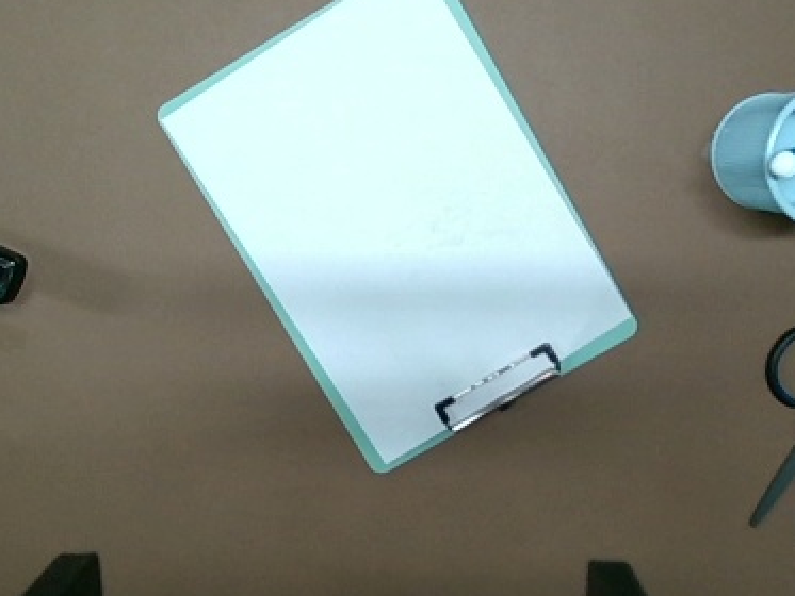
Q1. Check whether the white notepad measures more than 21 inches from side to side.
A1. no

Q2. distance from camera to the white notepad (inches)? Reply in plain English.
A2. Around 22.8 inches.

